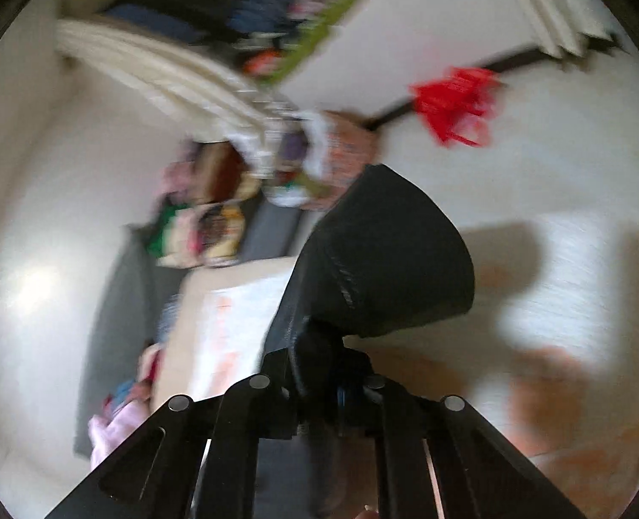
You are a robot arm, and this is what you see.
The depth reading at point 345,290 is 0.09 m.
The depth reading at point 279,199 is 1.32 m.
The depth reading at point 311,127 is 1.11 m.
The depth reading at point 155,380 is 1.26 m.
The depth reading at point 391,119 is 1.26 m.
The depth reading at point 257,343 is 0.32 m.
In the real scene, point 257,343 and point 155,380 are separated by 1.48 m, point to point.
